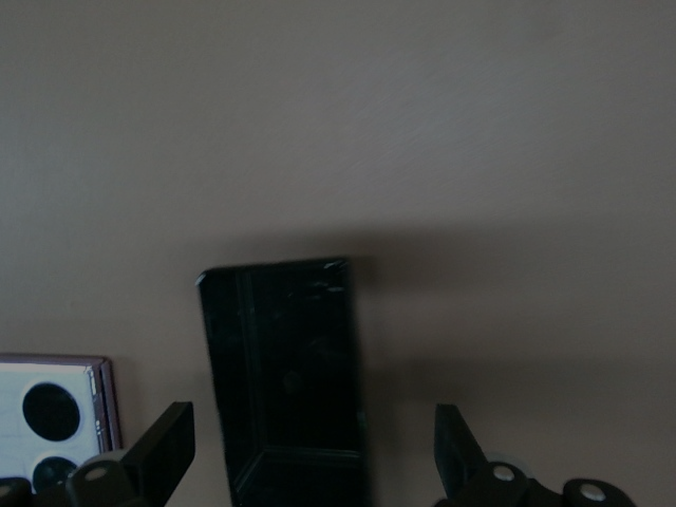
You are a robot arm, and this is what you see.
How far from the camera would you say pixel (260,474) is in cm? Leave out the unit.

19.4

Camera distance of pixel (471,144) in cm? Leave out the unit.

17.2

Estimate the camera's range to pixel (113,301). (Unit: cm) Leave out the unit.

20.9

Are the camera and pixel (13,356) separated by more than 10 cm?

yes

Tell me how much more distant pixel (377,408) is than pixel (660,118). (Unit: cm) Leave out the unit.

3.8

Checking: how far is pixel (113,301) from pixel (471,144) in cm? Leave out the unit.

19.0

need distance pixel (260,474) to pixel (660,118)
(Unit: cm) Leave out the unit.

23.1

